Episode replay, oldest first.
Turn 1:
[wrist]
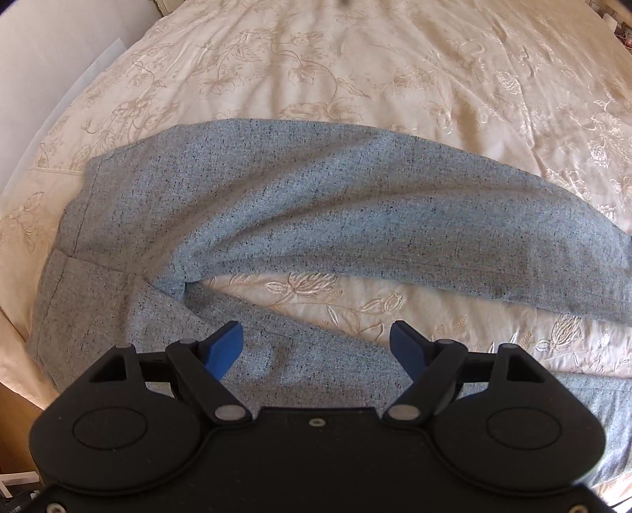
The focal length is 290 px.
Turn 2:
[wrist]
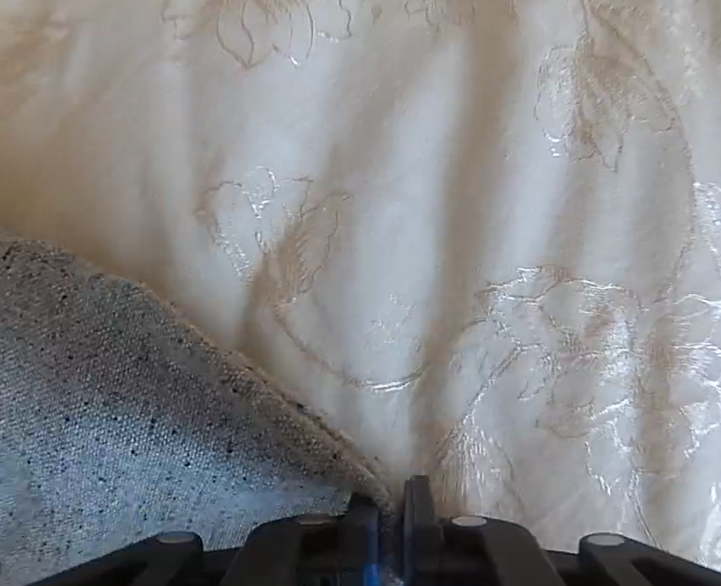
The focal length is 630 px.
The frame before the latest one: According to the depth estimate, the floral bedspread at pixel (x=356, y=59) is 36.2 centimetres from the camera.
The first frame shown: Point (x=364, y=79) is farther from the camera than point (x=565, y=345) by 12.5 centimetres.
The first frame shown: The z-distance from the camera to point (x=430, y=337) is 24.3 centimetres.
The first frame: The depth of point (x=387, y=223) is 26.5 centimetres.
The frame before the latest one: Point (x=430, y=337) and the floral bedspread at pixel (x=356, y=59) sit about 38.9 centimetres from each other.
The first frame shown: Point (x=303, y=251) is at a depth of 27.0 centimetres.
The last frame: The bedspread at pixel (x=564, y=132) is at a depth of 18.4 centimetres.
